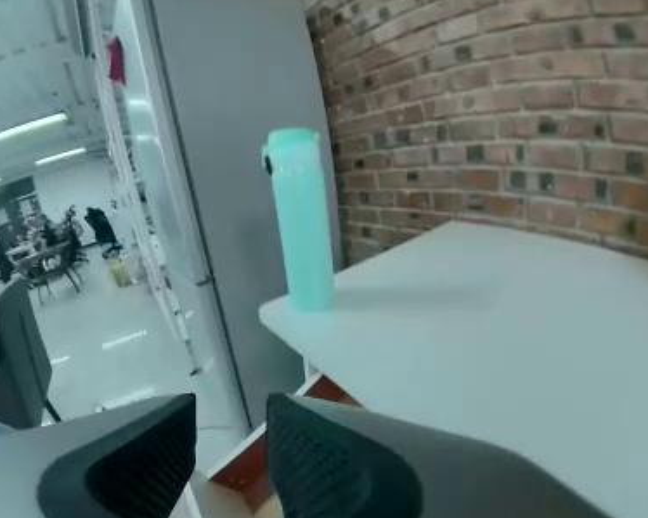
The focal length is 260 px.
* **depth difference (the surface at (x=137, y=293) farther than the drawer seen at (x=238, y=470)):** 176.9 cm
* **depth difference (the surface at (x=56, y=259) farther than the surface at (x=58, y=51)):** 113.1 cm
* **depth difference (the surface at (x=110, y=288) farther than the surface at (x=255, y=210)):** 158.4 cm
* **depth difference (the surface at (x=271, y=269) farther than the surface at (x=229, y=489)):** 42.6 cm
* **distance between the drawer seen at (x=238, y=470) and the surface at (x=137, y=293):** 244.5 cm
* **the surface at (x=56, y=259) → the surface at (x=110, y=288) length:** 144.6 cm
